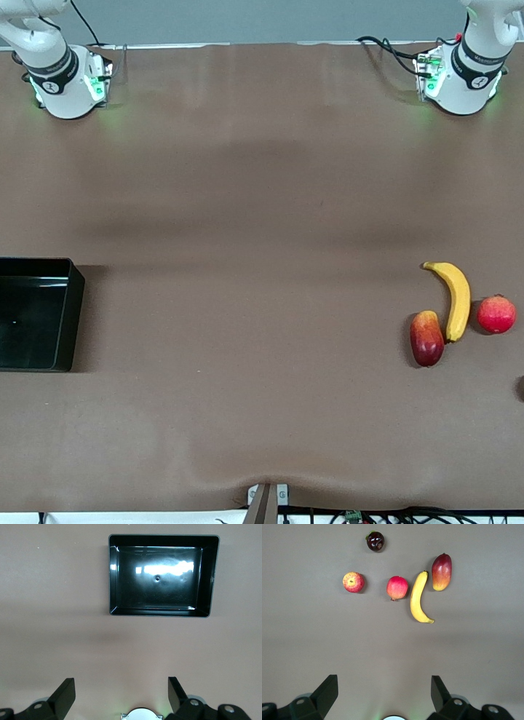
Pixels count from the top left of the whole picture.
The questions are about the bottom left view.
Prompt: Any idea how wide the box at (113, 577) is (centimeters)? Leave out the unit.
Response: 33.3

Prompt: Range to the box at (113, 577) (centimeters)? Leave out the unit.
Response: 54.9

